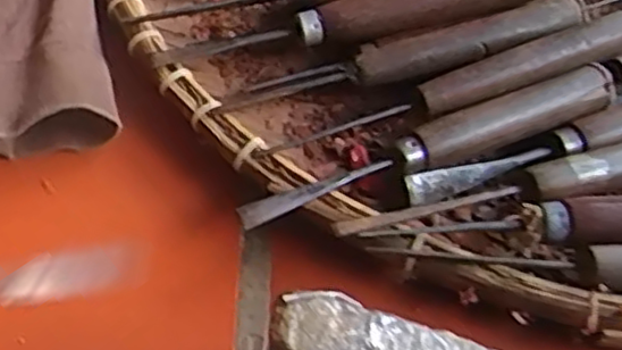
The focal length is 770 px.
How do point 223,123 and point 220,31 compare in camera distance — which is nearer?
point 223,123

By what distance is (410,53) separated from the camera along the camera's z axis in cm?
32.7

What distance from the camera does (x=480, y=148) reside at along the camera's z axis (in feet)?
1.012

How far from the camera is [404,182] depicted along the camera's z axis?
11.85 inches

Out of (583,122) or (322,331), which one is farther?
(583,122)

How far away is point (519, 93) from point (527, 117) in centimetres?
1.1

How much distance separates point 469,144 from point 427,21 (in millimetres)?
67

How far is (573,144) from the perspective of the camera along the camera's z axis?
31.8 centimetres

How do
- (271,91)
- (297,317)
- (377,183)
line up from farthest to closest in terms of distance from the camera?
(271,91) → (377,183) → (297,317)

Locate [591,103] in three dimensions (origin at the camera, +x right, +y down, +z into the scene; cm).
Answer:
(12.0, -3.0, 32.6)

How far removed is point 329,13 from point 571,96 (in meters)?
0.110

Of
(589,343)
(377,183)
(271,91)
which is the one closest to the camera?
(589,343)

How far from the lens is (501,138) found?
312 mm

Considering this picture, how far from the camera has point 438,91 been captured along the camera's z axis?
1.033 feet

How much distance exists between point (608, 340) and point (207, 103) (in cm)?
17.8

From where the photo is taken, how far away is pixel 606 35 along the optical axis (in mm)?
335

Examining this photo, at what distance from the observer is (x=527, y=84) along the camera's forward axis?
0.325 meters

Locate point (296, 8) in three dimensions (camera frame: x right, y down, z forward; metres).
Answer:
(-0.007, -0.076, 0.351)

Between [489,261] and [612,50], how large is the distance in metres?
0.133

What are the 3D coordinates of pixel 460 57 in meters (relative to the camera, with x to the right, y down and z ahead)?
(0.064, -0.051, 0.329)

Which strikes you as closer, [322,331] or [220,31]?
[322,331]

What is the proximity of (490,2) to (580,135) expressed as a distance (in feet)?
0.243

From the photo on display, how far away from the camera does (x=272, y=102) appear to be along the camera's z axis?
34.2cm
